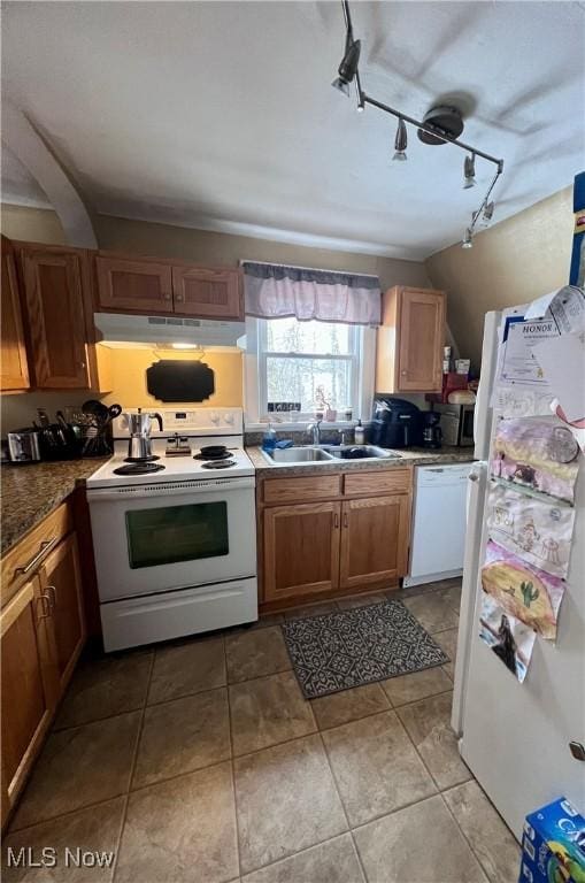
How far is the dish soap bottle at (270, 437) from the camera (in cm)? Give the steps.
Edge pixels: (270, 425), (268, 454)
True size ≈ 21.6 cm
Size in the image = √((270 − 268)² + (454 − 425)²) = 29 px
Focal length ≈ 330 px
Distance from the camera = focal length × true size / size in the image = 330 × 21.6 / 29 = 245.8 cm
